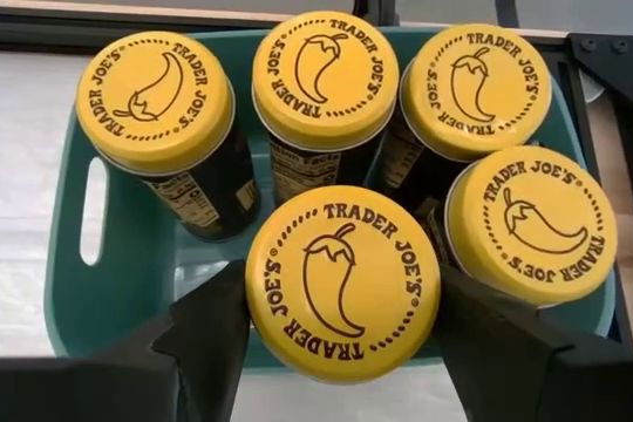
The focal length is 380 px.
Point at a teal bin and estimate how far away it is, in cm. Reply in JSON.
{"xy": [109, 293], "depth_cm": 16.2}
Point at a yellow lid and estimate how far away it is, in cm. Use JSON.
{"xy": [344, 270], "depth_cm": 8.9}
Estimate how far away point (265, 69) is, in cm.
12.3
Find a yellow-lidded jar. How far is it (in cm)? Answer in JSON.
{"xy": [154, 104], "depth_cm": 12.0}
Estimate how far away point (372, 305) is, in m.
0.087
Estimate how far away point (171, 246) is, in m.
0.213
